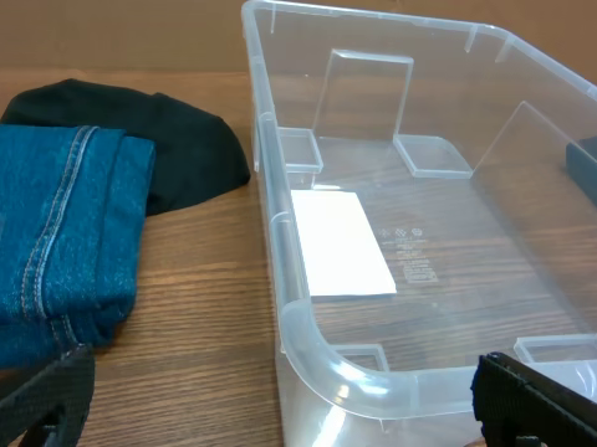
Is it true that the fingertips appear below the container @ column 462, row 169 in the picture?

Yes.

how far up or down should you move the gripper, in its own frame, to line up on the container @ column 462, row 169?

7 cm down.

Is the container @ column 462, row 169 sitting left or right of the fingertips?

Right!

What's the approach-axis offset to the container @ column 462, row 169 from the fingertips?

Roughly 36 cm.

